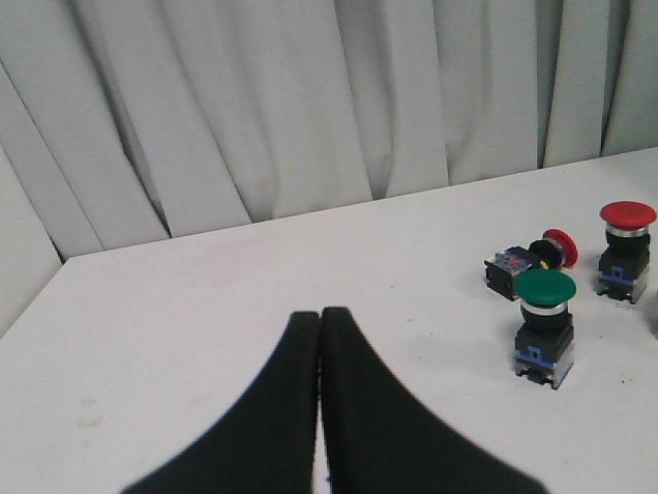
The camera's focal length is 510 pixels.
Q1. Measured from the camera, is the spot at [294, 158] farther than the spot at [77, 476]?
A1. yes

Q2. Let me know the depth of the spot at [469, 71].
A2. Seen from the camera, the spot at [469, 71] lies at a depth of 599 mm.

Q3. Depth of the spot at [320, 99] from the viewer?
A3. By my estimate, the spot at [320, 99] is 603 mm from the camera.

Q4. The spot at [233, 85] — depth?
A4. In camera coordinates, the spot at [233, 85] has a depth of 594 mm.

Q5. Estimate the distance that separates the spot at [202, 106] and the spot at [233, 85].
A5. The spot at [233, 85] lies at a distance from the spot at [202, 106] of about 46 mm.

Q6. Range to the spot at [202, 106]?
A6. Seen from the camera, the spot at [202, 106] lies at a depth of 605 mm.

